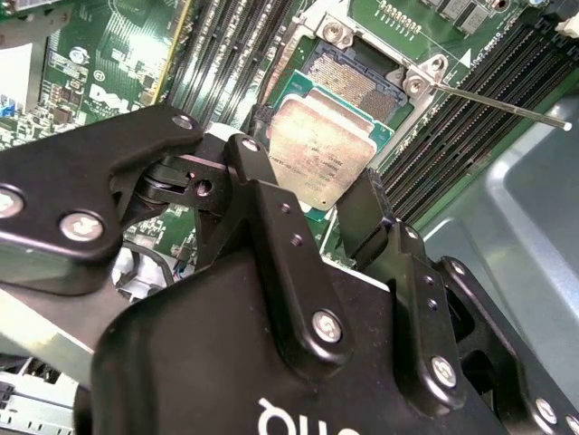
**Find the depth of the spot at pixel (235, 192).**
The depth is 4.0 in.

**Distance of the spot at pixel (417, 98) from the lens?**
The camera is 6.9 in from the spot at pixel (417, 98).

**For this image, determine the depth of the spot at pixel (344, 72).**
6.6 in from the camera.

**Find the distance between the spot at pixel (167, 366) and the camera.**
Roughly 2.1 in.

**The spot at pixel (90, 274): more than 4 in from the lens or not?**
No.

